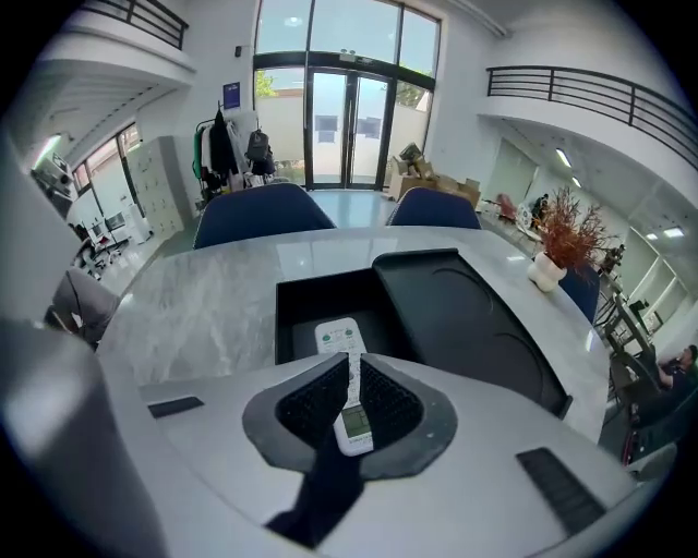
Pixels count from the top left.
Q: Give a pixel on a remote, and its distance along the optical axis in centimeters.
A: column 338, row 335, 18 cm
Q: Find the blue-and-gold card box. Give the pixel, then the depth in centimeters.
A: I'd need a view that shows the blue-and-gold card box, and this one doesn't.
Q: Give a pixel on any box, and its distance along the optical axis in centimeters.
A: column 310, row 302, 22 cm
